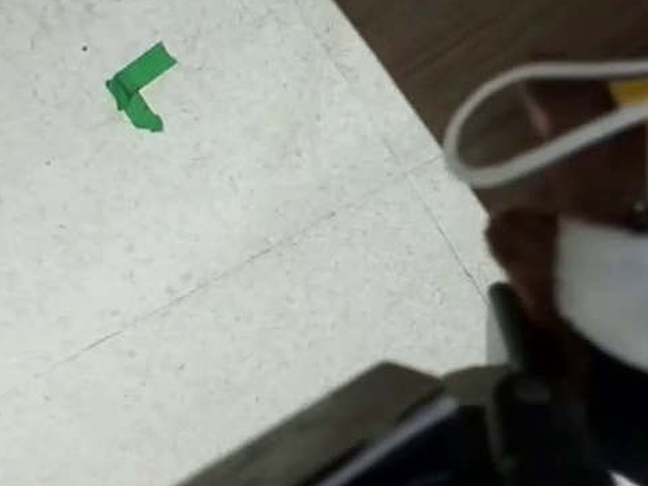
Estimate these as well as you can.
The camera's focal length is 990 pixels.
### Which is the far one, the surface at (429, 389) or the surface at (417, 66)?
The surface at (417, 66)

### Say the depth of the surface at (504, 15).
15.8 centimeters

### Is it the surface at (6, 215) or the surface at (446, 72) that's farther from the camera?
The surface at (6, 215)

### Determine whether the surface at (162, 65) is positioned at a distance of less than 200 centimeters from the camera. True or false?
True

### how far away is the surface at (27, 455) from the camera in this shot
114.2 centimeters

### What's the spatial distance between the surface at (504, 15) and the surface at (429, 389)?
6.7 centimeters

